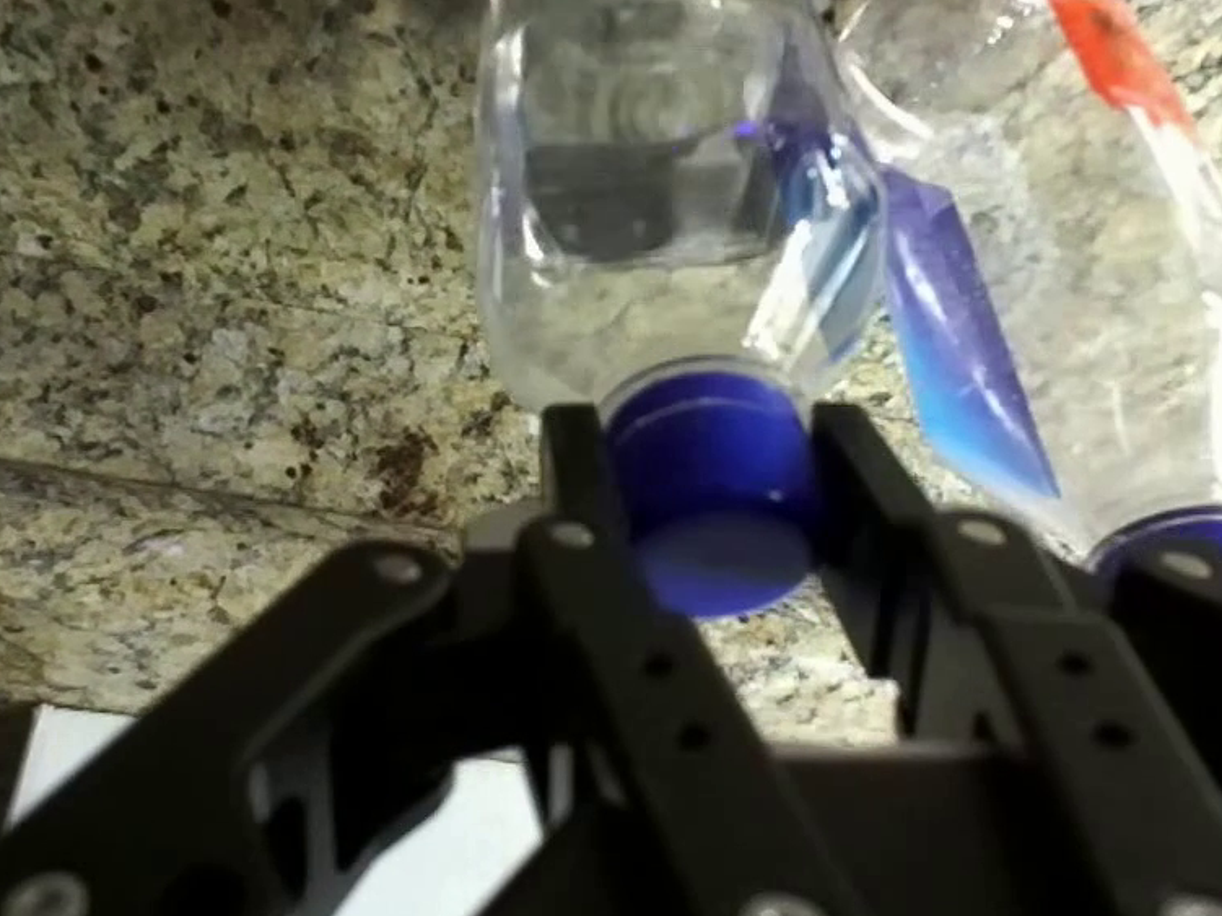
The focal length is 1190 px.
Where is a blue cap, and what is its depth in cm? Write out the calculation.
Pixel: (703, 435)
Edge pixels: (688, 373), (752, 610)
Size in the image = √((752 − 688)² + (610 − 373)²) = 245 px
True size ≈ 3.4 cm
Depth = focal length × true size ÷ size in the image = 1190 × 3.4 ÷ 245 = 16.5 cm
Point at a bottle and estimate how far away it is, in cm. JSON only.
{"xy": [1100, 332], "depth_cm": 21.8}
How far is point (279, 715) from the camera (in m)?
0.097
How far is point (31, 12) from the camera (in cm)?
30.8
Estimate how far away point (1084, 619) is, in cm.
10.5
